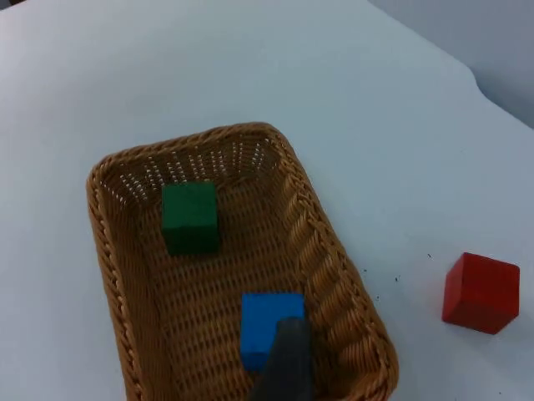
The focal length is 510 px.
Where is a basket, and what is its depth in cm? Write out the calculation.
Location: (175, 307)
Edge pixels: (108, 304), (345, 254)
Size in the image = sqrt((345 - 108)^2 + (304 - 254)^2) = 242 px
Physical size: about 19.7 cm
Distance = focal length * physical size / size in the image = 510 * 19.7 / 242 = 41.5 cm
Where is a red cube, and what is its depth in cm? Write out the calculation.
Location: (481, 300)
Edge pixels: (446, 284), (518, 303)
Size in the image = sqrt((518 - 446)^2 + (303 - 284)^2) = 74 px
Physical size: about 6.4 cm
Distance = focal length * physical size / size in the image = 510 * 6.4 / 74 = 44.1 cm
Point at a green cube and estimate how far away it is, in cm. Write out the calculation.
Location: (189, 230)
Edge pixels: (187, 183), (191, 253)
Size in the image = sqrt((191 - 187)^2 + (253 - 183)^2) = 70 px
Physical size: about 6.7 cm
Distance = focal length * physical size / size in the image = 510 * 6.7 / 70 = 48.8 cm
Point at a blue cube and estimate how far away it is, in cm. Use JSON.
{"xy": [262, 309], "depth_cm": 40.3}
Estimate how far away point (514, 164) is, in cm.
57.6
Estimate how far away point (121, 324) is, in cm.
39.2
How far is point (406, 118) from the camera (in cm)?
60.9
